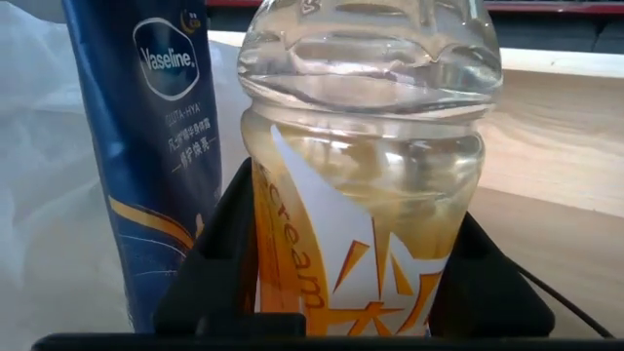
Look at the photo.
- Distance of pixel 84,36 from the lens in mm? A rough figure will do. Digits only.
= 98
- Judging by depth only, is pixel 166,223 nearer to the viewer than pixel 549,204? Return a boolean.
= True
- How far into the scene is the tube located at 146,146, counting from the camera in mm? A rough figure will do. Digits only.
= 123
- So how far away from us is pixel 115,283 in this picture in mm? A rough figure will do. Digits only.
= 207
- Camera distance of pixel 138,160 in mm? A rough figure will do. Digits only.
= 121
